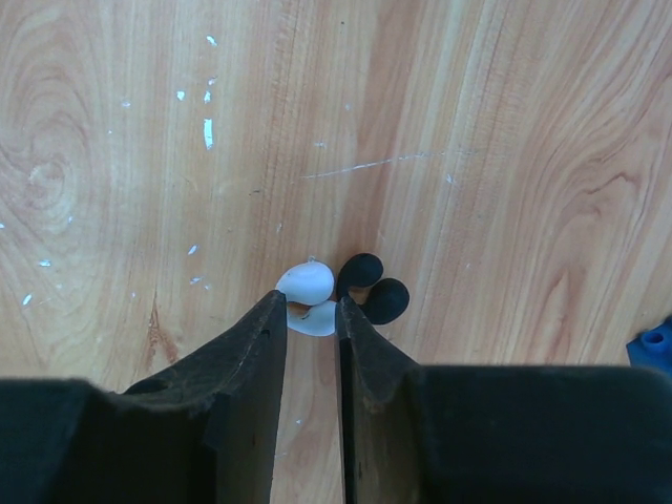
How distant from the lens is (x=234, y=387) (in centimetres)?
7.6

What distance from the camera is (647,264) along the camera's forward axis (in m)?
0.193

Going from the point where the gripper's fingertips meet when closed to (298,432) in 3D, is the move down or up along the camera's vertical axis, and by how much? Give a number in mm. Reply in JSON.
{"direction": "down", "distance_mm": 55}

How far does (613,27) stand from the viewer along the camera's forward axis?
0.155 m

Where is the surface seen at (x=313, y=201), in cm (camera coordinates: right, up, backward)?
(-0.8, 1.7, -15.2)

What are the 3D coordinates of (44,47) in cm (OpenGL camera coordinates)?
(-8.0, 5.6, -12.0)

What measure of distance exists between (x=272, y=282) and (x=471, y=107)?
91 millimetres

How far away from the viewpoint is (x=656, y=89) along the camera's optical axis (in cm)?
16.7

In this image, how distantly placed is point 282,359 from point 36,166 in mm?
95

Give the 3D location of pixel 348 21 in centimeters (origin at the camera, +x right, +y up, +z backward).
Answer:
(0.4, 7.0, -13.6)

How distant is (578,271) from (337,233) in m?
0.104

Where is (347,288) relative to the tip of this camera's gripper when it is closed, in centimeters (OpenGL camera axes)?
(1.3, 0.4, -1.2)

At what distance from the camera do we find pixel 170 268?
148 mm

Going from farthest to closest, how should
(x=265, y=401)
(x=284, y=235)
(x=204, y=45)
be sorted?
(x=284, y=235) > (x=204, y=45) > (x=265, y=401)

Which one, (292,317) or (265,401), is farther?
(292,317)

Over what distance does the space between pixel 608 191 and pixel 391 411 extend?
172 millimetres

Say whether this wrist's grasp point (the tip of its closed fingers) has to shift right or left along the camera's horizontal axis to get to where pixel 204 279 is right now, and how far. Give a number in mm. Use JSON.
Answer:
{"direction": "left", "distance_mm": 36}

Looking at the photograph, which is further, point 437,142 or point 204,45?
point 437,142

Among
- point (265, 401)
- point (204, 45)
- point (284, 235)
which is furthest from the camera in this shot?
point (284, 235)

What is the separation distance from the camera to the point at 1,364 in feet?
0.478

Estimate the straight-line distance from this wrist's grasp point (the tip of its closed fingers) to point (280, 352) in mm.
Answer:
18

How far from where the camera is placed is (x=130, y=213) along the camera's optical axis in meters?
0.140

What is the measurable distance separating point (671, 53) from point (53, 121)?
0.209 m

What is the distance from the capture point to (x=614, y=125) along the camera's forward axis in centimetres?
16.8

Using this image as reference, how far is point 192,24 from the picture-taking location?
12.7 centimetres

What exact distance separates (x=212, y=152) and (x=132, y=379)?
85 millimetres

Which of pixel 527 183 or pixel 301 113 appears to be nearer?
pixel 301 113
